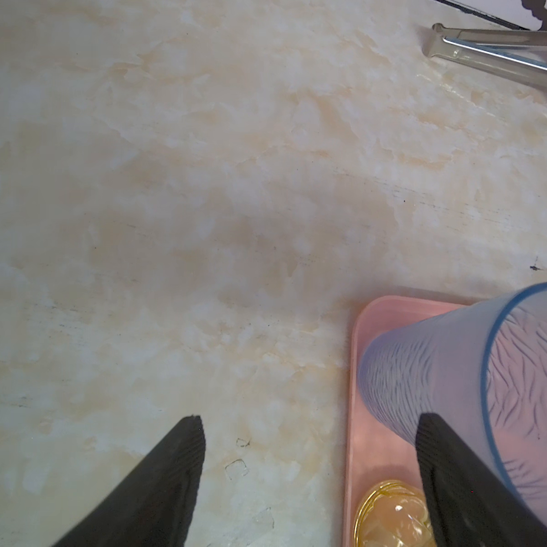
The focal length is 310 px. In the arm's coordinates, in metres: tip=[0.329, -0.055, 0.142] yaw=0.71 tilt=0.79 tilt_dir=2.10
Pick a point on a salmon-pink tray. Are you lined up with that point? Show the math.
Salmon-pink tray: at (380, 456)
Where the gripper would land if lowered straight down: (270, 396)
Error right in the image ≈ 0.080 m
Error up in the image ≈ -0.039 m
Image right, in the arm's axes = (cos(yaw), sin(yaw)) = (cos(0.71), sin(0.71)) = (0.758, 0.652)
Image up, in the arm's axes = (-sin(yaw), cos(yaw)) = (-0.652, 0.758)
Move = error right * image right + error up * image up = 0.080 * (0.758, 0.652) + (-0.039) * (-0.652, 0.758) = (0.086, 0.023) m
Goal = tip + move = (0.329, -0.055) + (0.086, 0.023) = (0.415, -0.032) m
Length of the move = sqrt(0.086^2 + 0.023^2) = 0.089 m
Lined up (within 0.02 m)? 0.089 >= 0.02, so no
